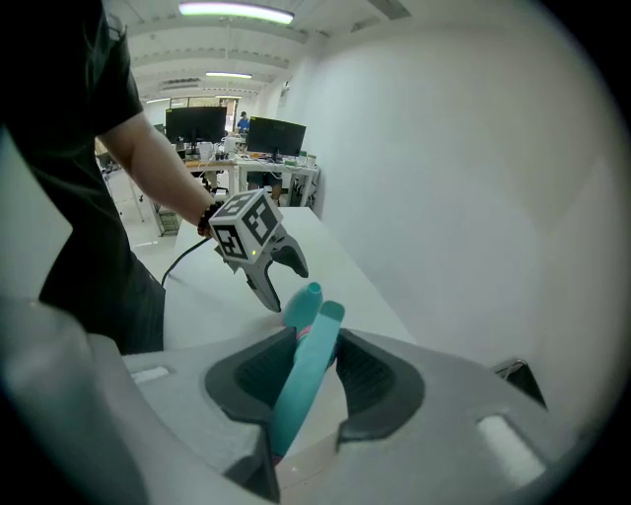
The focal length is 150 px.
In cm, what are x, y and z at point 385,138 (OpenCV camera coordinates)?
(54.4, -90.2, 94.0)

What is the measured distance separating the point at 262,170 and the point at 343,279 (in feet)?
4.71

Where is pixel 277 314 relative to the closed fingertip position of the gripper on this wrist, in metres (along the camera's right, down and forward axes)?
(-0.090, 0.098, 0.244)

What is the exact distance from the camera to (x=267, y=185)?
192.4cm

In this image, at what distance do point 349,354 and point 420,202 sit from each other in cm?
110.1

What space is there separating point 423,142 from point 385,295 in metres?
1.22

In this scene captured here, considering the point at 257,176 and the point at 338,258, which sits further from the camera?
the point at 257,176

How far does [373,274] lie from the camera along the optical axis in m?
1.32

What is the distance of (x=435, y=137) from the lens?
647 mm

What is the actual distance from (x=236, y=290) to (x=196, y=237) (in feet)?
0.93

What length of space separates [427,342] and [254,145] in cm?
241.4

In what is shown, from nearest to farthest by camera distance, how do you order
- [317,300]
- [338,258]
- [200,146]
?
[317,300], [338,258], [200,146]

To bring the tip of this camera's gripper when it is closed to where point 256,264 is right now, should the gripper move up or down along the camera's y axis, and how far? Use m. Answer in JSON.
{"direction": "up", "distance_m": 0.035}

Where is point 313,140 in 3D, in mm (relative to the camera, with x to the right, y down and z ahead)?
(-49, -1533, 1745)

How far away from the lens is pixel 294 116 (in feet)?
6.19

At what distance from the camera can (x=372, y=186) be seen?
45.78 inches

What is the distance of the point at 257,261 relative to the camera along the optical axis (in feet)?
0.75

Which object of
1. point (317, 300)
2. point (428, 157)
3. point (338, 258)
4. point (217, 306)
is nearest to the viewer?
point (317, 300)

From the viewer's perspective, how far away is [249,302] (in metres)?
0.35

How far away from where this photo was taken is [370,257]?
1.32 m

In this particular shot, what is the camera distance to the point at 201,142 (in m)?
1.06

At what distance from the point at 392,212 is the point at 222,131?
71.34 inches

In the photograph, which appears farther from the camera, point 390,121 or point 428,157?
point 390,121

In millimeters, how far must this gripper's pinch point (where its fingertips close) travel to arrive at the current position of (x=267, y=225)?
155

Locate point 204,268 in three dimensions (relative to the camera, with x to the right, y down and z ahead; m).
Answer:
(-0.331, 0.046, 0.379)

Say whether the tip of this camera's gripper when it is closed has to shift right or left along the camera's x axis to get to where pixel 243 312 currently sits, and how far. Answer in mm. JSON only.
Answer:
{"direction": "left", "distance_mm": 172}
